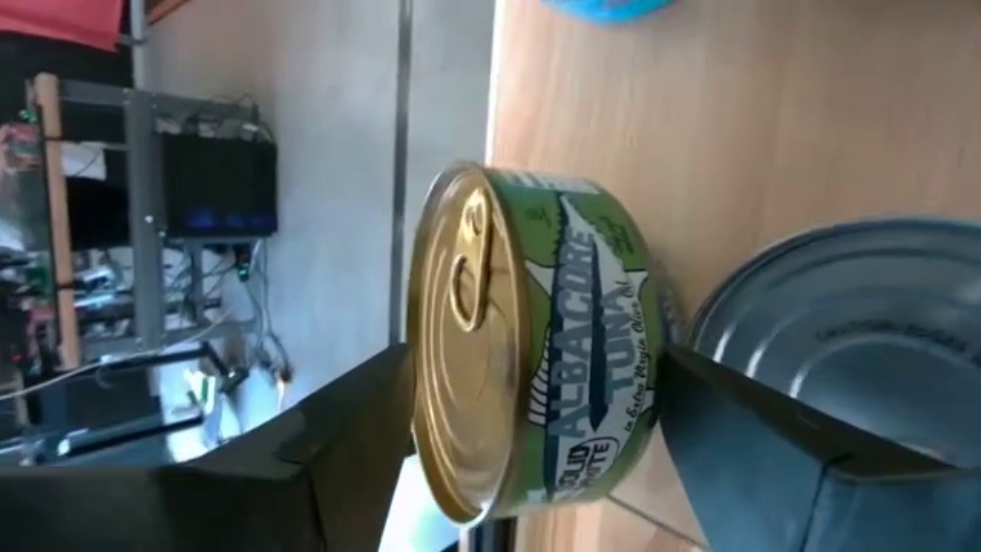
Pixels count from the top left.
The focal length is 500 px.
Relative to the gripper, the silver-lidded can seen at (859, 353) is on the right.
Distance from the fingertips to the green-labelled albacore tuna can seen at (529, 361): 2.3 cm.
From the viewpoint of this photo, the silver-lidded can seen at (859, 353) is 10.0 cm away.
